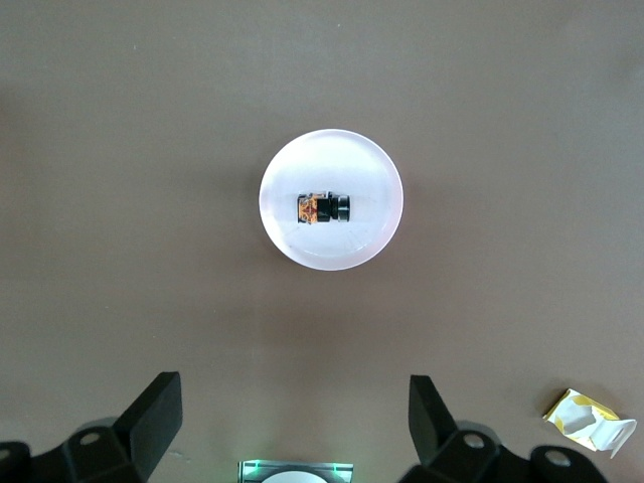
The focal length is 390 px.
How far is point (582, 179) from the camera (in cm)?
51.8
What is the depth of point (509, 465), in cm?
10.1
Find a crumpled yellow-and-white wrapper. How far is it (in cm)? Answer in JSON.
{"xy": [593, 419], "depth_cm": 62.2}
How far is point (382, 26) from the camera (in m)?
0.45
